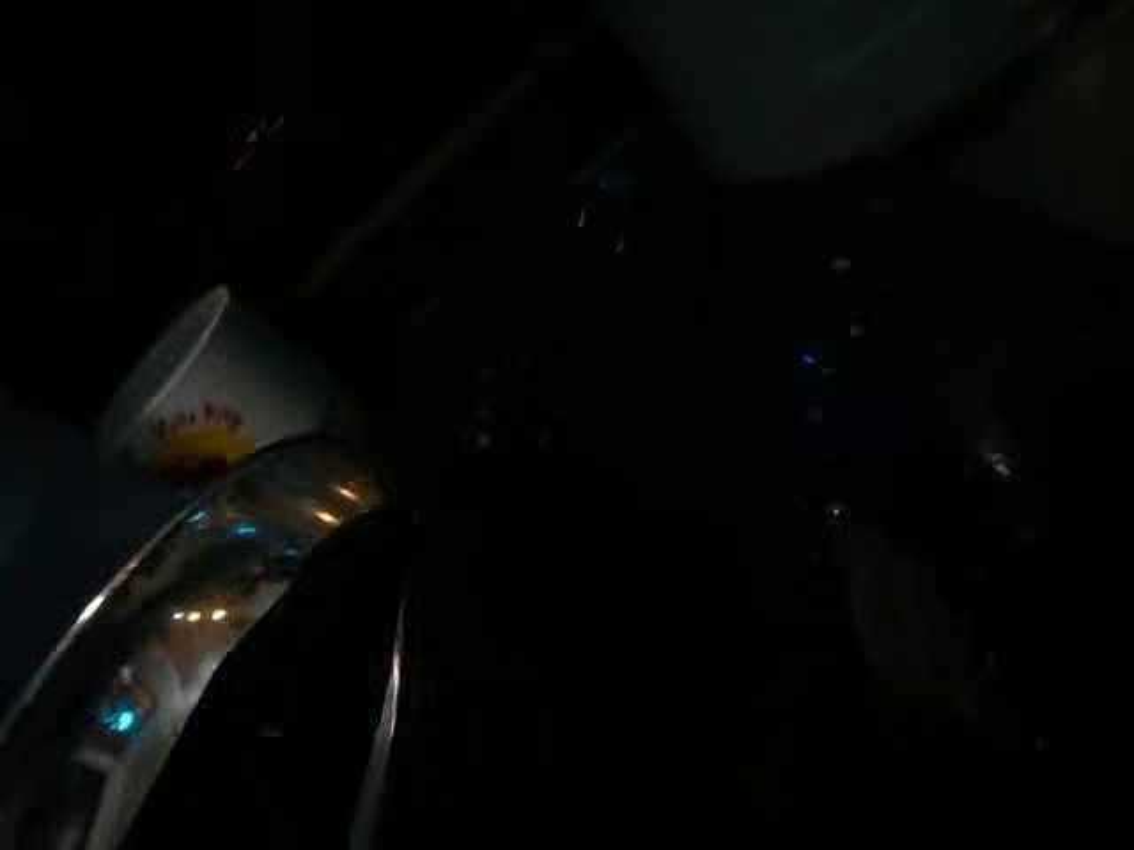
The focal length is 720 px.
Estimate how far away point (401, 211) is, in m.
0.358
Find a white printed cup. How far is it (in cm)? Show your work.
Position in the image: (201, 379)
Edge pixels: (171, 477), (284, 340)
Apparent size = √((284 − 171)² + (477 − 340)²) = 178 px
Physical size ≈ 7.6 cm
Depth = focal length × physical size ÷ apparent size = 720 × 7.6 ÷ 178 = 30.7 cm
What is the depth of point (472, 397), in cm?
31.4
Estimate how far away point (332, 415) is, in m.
0.334
